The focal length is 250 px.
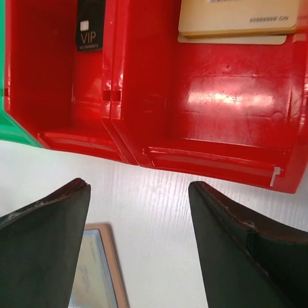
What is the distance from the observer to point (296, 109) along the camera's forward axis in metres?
0.133

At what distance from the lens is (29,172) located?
0.330 meters

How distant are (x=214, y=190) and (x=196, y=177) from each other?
11.2 centimetres

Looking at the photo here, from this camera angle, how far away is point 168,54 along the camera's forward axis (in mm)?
212

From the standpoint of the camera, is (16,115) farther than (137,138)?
Yes

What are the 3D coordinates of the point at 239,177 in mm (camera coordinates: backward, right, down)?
(-179, 60, 16)

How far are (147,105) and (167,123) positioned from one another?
0.039 m

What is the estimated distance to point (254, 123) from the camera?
0.203 metres

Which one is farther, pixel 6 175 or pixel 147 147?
pixel 6 175

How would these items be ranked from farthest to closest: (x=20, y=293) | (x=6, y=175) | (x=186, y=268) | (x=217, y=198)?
1. (x=6, y=175)
2. (x=186, y=268)
3. (x=217, y=198)
4. (x=20, y=293)

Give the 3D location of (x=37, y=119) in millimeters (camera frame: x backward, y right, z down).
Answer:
(-252, -119, -35)

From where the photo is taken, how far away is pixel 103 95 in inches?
6.86

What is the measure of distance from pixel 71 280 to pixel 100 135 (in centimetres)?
14.0

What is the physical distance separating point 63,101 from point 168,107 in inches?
4.89

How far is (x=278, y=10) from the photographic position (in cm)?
17.9

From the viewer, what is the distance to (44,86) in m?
0.253

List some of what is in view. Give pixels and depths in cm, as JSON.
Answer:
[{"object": "black VIP card", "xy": [91, 26], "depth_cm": 25.5}]

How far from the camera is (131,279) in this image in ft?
0.897
